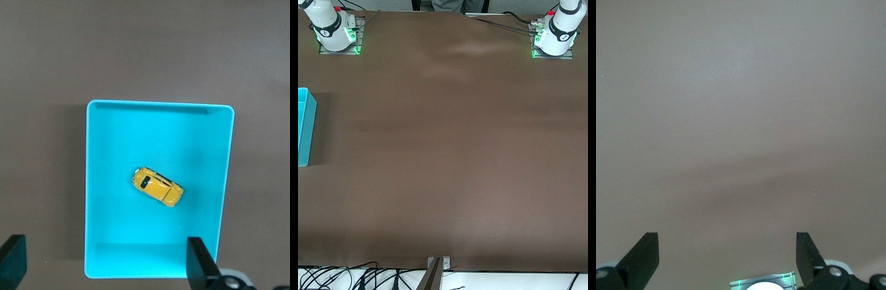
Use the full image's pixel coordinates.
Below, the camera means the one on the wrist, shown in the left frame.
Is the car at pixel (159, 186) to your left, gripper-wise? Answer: No.
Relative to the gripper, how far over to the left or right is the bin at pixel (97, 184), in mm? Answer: My estimate is 46mm to the left.
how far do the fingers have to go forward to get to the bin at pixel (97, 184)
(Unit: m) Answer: That'd be 0.395m.
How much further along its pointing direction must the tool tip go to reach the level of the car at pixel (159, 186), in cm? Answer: 36.8cm.
